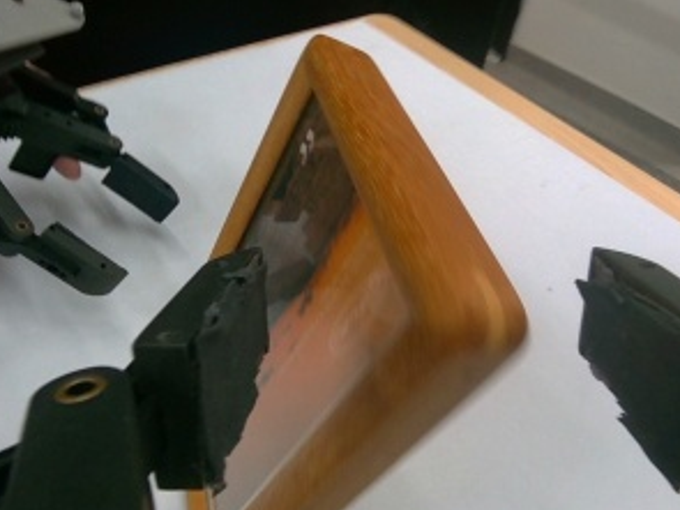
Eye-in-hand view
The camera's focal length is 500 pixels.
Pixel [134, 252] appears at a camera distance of 31 centimetres.
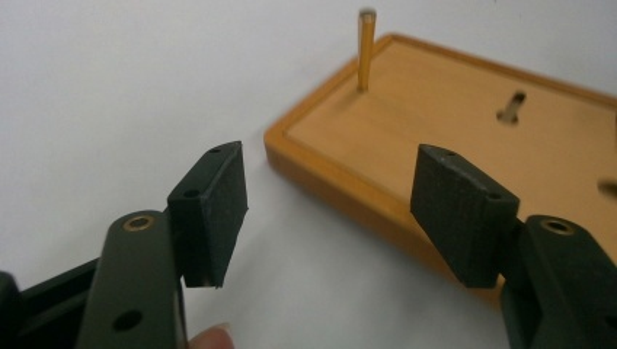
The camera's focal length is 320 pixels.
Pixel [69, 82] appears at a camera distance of 17 centimetres.
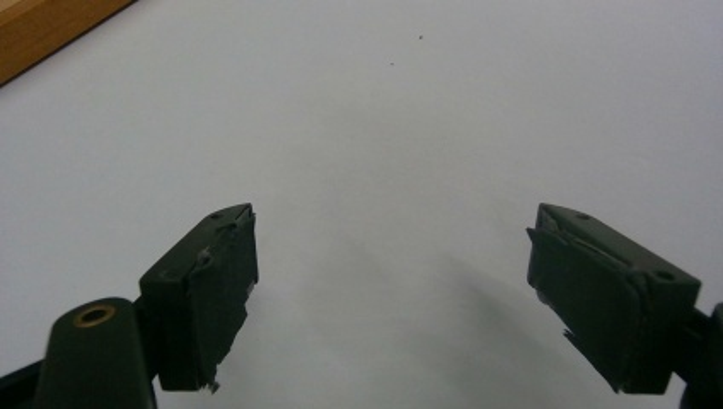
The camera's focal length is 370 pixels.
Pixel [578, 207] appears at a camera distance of 14 centimetres.
